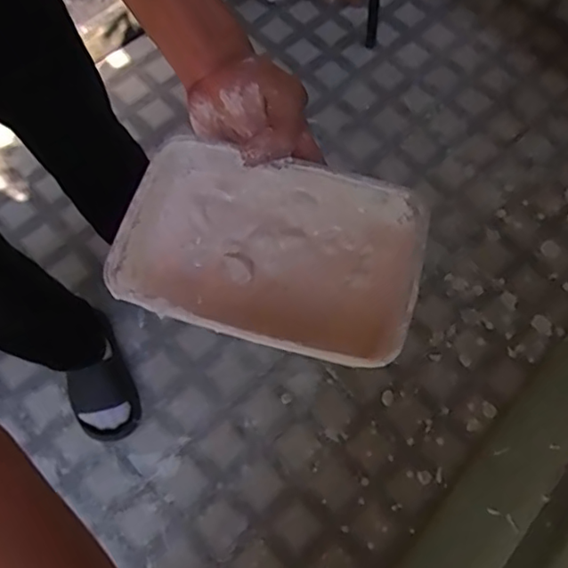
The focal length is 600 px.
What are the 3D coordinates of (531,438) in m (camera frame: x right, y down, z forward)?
(0.465, 0.291, 1.122)

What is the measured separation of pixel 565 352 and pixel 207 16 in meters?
1.094

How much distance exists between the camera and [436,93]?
4.905 feet

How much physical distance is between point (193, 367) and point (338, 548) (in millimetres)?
444

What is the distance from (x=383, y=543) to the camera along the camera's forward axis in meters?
1.089

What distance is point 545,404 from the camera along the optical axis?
1.178m

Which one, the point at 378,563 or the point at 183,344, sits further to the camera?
the point at 183,344

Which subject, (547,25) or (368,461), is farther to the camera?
(547,25)

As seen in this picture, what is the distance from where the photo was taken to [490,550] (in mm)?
1057

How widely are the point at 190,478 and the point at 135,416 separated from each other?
0.159 meters

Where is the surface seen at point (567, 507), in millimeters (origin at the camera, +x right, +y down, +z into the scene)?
(276, 218, 579)

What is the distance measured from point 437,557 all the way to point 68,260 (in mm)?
960

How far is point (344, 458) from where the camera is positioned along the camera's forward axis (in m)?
1.147

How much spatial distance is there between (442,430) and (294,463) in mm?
301

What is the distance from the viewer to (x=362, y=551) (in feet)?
3.559

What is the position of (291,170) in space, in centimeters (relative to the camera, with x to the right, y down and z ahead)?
(0.5, -6.9, 36.3)

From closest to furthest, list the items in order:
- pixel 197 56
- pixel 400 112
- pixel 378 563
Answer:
1. pixel 197 56
2. pixel 378 563
3. pixel 400 112

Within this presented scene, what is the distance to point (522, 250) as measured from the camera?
4.351 feet

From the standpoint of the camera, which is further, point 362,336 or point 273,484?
point 273,484

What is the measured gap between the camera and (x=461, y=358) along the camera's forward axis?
48.58 inches

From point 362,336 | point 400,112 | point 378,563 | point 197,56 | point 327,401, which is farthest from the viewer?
point 400,112

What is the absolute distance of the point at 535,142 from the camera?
4.722 ft

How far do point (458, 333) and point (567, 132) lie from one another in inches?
24.17
